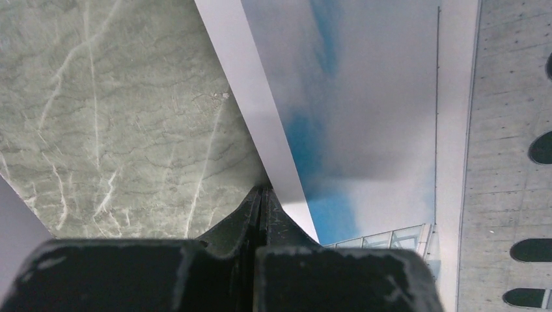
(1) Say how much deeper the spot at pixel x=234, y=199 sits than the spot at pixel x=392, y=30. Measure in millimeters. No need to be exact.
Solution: Relative to the camera, the spot at pixel x=234, y=199 is deeper than the spot at pixel x=392, y=30 by 59 mm.
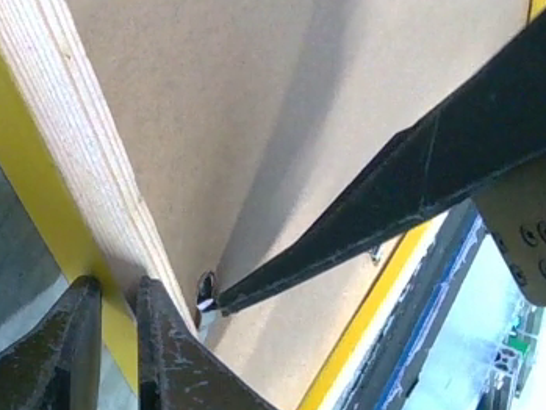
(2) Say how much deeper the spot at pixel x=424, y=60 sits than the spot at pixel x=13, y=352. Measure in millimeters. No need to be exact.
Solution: Relative to the camera, the spot at pixel x=424, y=60 is deeper than the spot at pixel x=13, y=352 by 203 mm.
